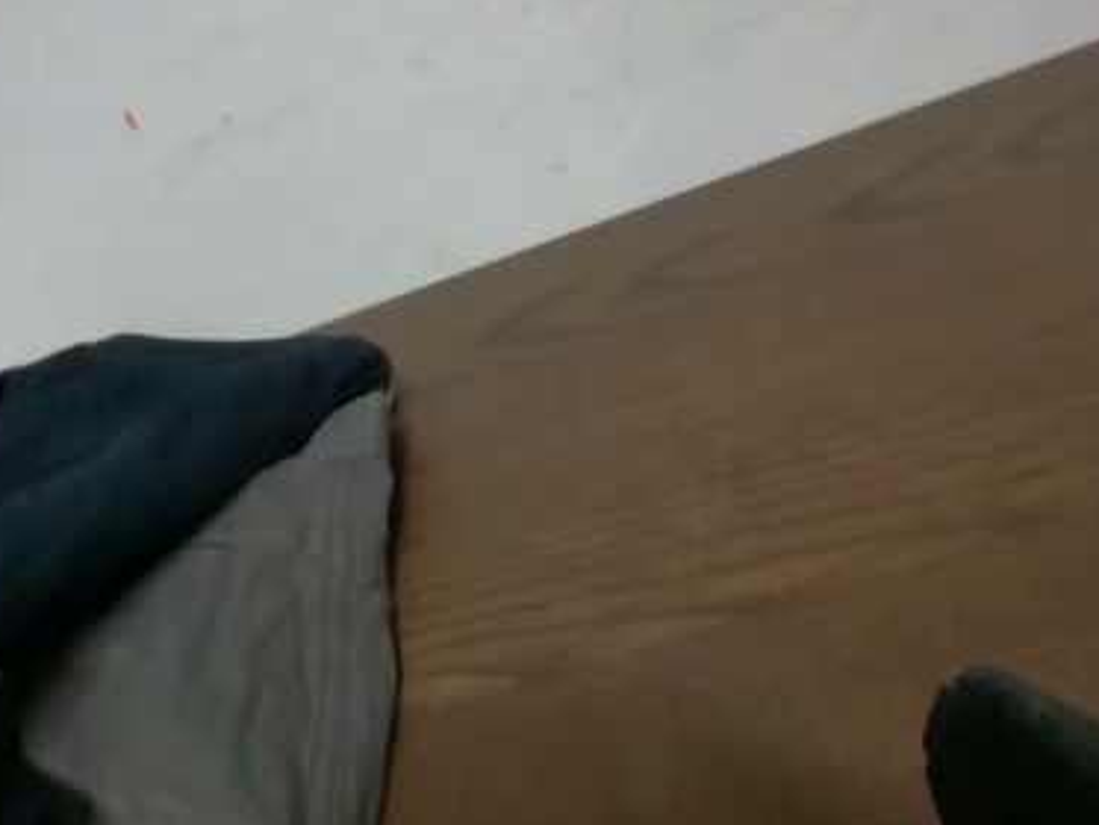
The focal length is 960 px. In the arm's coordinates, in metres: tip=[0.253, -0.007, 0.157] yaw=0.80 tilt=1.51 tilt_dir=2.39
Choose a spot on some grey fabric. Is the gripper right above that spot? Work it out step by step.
Grey fabric: at (216, 711)
Where the gripper would land: below the image
Gap right in the image ~ -0.132 m
Gap up in the image ~ 0.138 m
Image right, in the arm's axes = (cos(yaw), sin(yaw)) = (cos(0.80), sin(0.80)) = (0.697, 0.717)
Image up, in the arm's axes = (-sin(yaw), cos(yaw)) = (-0.717, 0.697)
Move = gap right * image right + gap up * image up = -0.132 * (0.697, 0.717) + 0.138 * (-0.717, 0.697) = (-0.191, 0.002) m
Target = tip + move = (0.253, -0.007) + (-0.191, 0.002) = (0.062, -0.005) m
Distance to move = sqrt((-0.191)**2 + 0.002**2) = 0.191 m
Lined up (within 0.02 m)? 0.191 >= 0.02, so no
